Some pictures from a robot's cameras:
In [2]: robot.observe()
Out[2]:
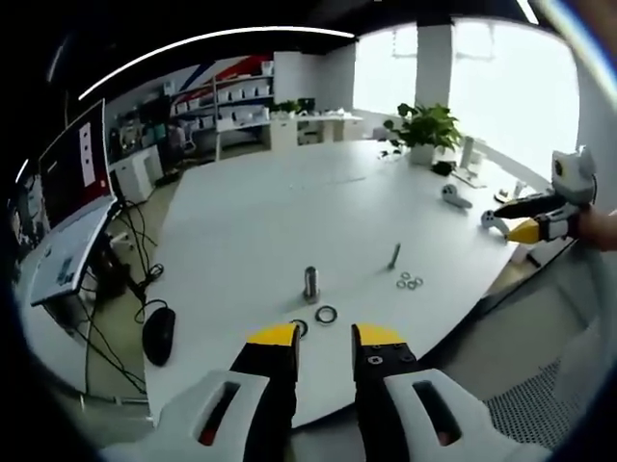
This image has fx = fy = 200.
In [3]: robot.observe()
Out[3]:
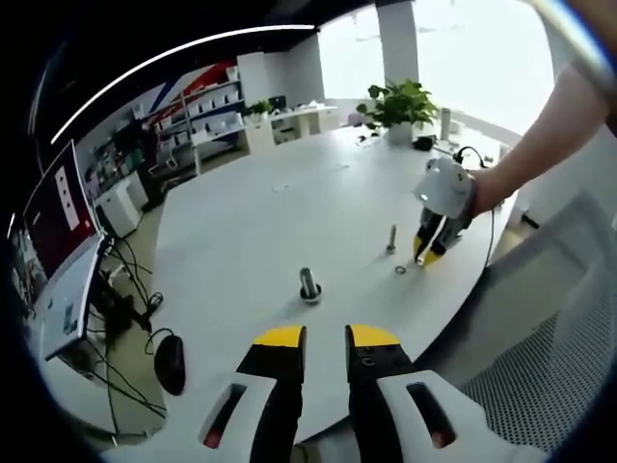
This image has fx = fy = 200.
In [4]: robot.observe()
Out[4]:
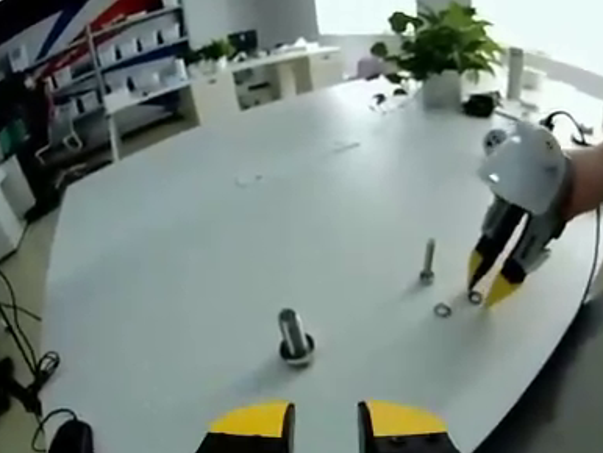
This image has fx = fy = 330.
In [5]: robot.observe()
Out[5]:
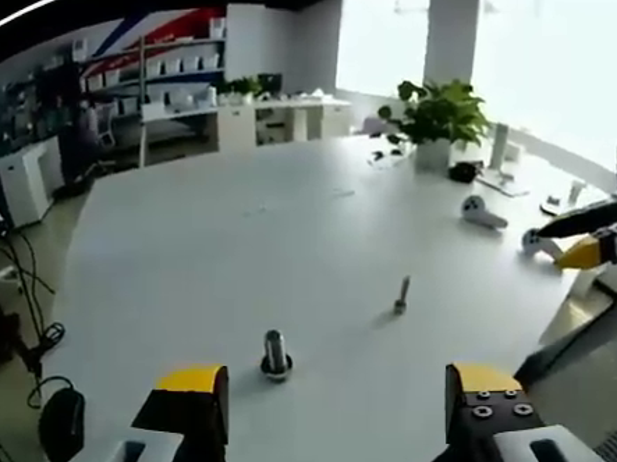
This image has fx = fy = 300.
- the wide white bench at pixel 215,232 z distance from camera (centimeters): 59.0
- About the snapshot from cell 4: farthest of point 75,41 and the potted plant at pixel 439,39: point 75,41
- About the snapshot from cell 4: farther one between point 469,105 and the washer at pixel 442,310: point 469,105
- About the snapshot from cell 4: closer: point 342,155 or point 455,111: point 342,155
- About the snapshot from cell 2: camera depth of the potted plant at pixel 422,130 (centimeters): 82.2
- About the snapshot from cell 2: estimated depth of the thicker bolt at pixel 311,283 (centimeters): 30.3
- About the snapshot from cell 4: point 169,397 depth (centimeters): 29.7
